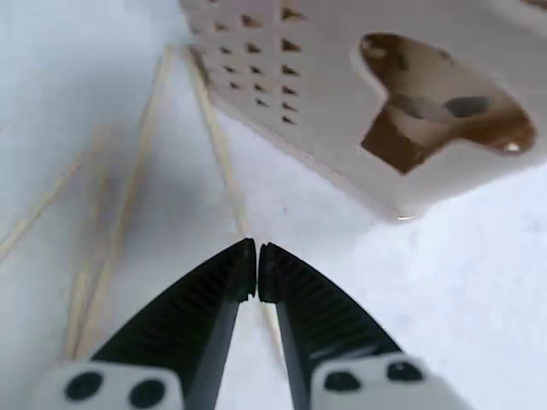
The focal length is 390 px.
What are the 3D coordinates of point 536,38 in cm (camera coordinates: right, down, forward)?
(4.6, -2.8, 6.6)

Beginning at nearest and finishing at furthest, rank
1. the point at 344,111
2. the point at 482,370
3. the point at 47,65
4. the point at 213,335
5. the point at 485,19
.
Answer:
the point at 485,19
the point at 213,335
the point at 344,111
the point at 482,370
the point at 47,65

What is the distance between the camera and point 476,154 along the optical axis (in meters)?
0.111

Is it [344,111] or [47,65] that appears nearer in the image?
[344,111]

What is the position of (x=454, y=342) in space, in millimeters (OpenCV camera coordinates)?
(94, 72, 198)

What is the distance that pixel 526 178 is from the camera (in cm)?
21.4

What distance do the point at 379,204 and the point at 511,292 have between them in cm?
8.1

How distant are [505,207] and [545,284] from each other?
44mm

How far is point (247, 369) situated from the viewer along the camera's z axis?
198mm

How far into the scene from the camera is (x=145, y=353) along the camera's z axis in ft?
0.273

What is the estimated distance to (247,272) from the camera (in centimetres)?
12.7

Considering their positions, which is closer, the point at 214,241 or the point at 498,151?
the point at 498,151

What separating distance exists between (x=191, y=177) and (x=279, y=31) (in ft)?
0.374

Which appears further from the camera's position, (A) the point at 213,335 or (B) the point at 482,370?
(B) the point at 482,370

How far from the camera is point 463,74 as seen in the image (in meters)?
0.093

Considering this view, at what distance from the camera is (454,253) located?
207 millimetres

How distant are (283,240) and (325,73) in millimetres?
106

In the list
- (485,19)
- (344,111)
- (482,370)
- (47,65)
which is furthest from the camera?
(47,65)

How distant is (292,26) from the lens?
11.4cm

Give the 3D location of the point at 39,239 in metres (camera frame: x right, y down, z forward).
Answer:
(-0.124, 0.021, 0.210)

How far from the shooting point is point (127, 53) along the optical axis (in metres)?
0.232

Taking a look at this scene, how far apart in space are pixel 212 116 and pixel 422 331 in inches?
6.38
